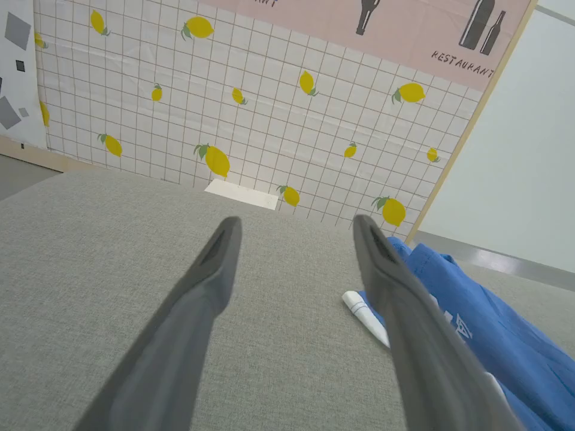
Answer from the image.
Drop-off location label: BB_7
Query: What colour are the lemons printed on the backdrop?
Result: Yellow with green leaves
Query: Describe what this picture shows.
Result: Two blurry gripper fingers reach over a grey surface with a crumpled blue cloth item with white parts on the right, in front of a white grid-patterned backdrop decorated with lemons.
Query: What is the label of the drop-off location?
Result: The drop-off location label is BB_7.
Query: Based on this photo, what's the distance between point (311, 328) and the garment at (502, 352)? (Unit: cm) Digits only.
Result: 16.2
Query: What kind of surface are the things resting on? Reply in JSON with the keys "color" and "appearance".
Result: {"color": "grey", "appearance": "flat with a fine, speckled texture"}
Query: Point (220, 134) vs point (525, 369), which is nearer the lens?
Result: point (525, 369)
